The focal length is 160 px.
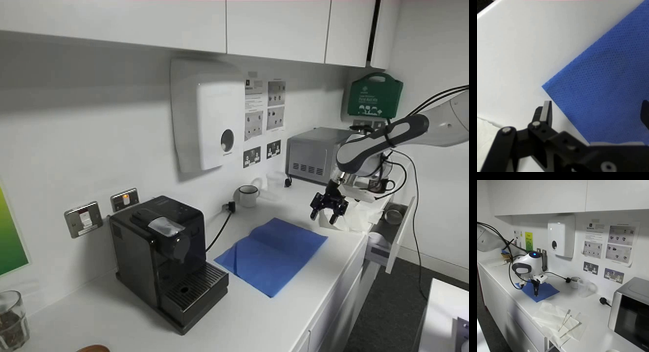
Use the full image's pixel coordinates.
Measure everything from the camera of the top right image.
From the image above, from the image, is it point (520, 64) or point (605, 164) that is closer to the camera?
point (605, 164)

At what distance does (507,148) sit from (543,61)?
129 millimetres

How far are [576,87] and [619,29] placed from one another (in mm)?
98

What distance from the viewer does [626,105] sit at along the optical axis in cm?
27.1

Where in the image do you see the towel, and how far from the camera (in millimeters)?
(618,71), 243 millimeters

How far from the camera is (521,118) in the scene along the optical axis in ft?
0.71

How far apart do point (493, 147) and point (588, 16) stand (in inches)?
7.11

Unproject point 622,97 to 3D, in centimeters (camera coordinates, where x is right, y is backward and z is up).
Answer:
(9.4, -26.1, -1.8)

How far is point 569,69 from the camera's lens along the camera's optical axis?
21.4 centimetres

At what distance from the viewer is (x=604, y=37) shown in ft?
0.71

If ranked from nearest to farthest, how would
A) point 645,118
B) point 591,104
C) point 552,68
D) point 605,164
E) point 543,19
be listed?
point 605,164 → point 645,118 → point 543,19 → point 552,68 → point 591,104

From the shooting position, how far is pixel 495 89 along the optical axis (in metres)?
0.19

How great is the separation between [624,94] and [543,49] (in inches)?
5.86

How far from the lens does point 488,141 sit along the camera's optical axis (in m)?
0.19

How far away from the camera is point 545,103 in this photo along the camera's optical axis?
0.502 ft

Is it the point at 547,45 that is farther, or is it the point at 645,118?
the point at 547,45

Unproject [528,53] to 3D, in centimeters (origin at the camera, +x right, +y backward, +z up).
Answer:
(-4.0, -19.3, 3.9)

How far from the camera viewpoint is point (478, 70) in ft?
0.59
